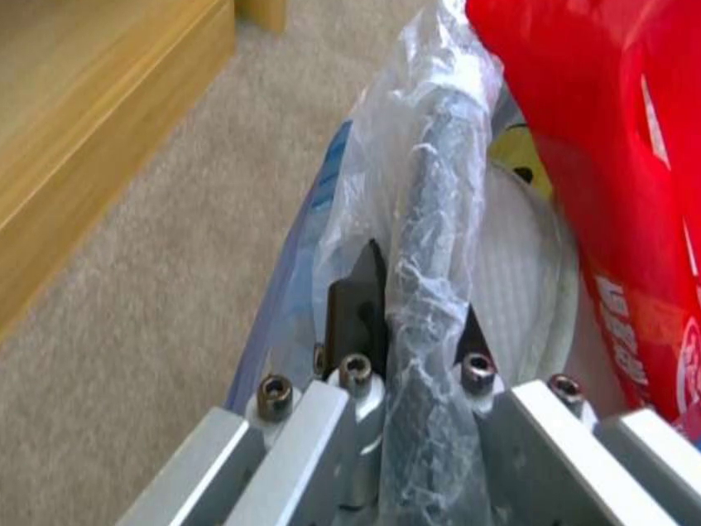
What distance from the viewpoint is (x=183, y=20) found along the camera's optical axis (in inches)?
23.19

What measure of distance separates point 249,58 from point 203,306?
38.6 cm

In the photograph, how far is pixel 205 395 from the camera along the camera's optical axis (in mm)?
459

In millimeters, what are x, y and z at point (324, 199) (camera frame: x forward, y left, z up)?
(143, 9, 17)

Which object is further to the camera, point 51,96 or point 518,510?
point 51,96

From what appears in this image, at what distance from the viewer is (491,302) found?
5.32 inches

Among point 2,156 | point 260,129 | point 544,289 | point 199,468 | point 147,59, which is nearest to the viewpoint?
point 199,468

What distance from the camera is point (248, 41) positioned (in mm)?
746

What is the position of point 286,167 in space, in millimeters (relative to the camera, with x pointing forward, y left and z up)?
(631, 99, 111)

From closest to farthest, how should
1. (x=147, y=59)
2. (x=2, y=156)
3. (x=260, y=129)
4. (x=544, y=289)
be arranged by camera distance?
(x=544, y=289) → (x=2, y=156) → (x=147, y=59) → (x=260, y=129)

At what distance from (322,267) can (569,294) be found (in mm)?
82

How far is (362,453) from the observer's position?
8.9 centimetres

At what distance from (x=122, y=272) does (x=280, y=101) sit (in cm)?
33.3

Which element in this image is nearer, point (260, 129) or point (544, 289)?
point (544, 289)

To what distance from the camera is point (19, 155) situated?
16.68 inches

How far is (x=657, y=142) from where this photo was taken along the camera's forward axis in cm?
10.8

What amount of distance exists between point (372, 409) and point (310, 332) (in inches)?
1.65

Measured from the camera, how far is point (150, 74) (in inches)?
20.73

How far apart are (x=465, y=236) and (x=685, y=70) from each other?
0.208ft

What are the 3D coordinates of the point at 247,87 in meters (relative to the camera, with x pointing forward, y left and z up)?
(0.690, 0.175, 0.223)

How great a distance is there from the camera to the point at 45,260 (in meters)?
0.448

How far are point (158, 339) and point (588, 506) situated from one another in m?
0.484

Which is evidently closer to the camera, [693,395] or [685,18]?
[685,18]
